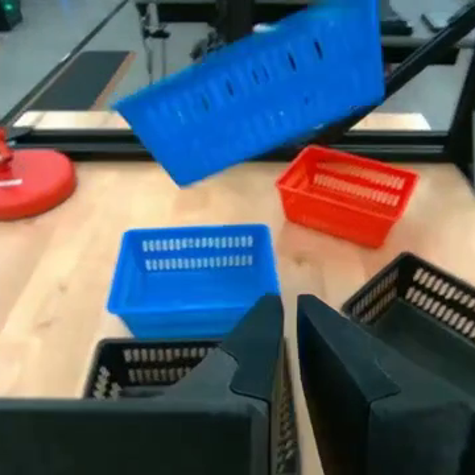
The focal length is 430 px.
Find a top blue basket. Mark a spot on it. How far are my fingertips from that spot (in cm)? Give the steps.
Where the fingertips would meet: at (287, 316), depth ≈ 11.0 cm
Top blue basket: at (286, 81), depth ≈ 22.0 cm
Forward = object depth - fingertip depth = 22.0 - 11.0 = 11.0 cm
Right of the fingertips ≈ 1.0 cm
Down from the fingertips ≈ -10.2 cm
Total distance = √(forward² + right² + down²) = √(11.0² + 1.0² + (-10.2)²) = 15.0 cm
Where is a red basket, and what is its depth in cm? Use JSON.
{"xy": [345, 191], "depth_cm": 58.2}
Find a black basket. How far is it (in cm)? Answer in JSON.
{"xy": [438, 321], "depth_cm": 42.2}
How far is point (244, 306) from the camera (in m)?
0.38
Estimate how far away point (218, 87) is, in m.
0.22
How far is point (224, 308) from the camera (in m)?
0.38
